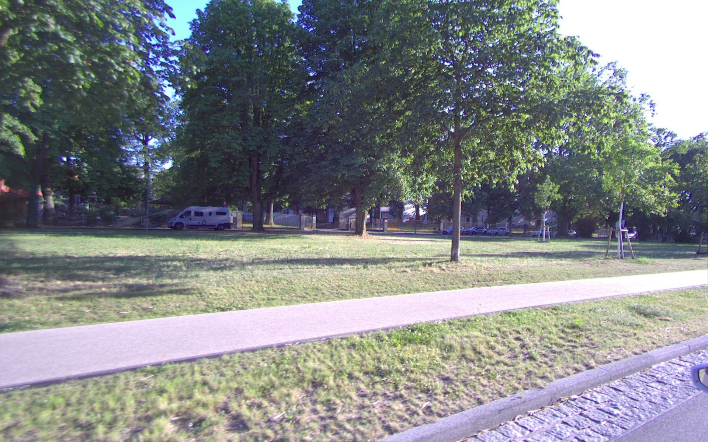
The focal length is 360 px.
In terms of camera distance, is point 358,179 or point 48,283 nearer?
point 48,283

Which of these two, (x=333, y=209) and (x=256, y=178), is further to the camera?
(x=333, y=209)

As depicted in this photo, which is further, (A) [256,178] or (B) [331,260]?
(A) [256,178]

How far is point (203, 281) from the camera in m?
6.77

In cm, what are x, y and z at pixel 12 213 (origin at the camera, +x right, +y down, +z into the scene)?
(-1095, -31, 1155)

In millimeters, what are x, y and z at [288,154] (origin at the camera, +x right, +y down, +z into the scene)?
(-5392, -5272, 28853)

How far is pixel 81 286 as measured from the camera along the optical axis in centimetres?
586

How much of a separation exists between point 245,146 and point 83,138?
1062 cm

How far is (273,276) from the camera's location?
745cm

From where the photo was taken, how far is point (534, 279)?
365 inches

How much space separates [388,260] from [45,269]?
312 inches

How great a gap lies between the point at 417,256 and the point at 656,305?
698 centimetres

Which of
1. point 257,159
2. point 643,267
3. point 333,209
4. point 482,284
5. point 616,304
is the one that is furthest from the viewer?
point 333,209

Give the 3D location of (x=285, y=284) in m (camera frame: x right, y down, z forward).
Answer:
(-1.38, 1.13, 7.04)

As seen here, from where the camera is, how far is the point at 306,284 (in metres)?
7.05

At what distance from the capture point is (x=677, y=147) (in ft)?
181

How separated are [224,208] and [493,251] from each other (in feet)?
99.3

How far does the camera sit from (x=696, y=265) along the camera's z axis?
14.8m

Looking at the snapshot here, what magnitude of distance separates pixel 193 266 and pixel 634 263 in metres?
15.3

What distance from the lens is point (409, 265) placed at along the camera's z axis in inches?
390

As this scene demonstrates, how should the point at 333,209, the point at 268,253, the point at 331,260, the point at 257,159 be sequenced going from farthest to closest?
1. the point at 333,209
2. the point at 257,159
3. the point at 268,253
4. the point at 331,260

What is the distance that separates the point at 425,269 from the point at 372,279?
2056 mm

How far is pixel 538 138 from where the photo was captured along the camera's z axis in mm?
9057
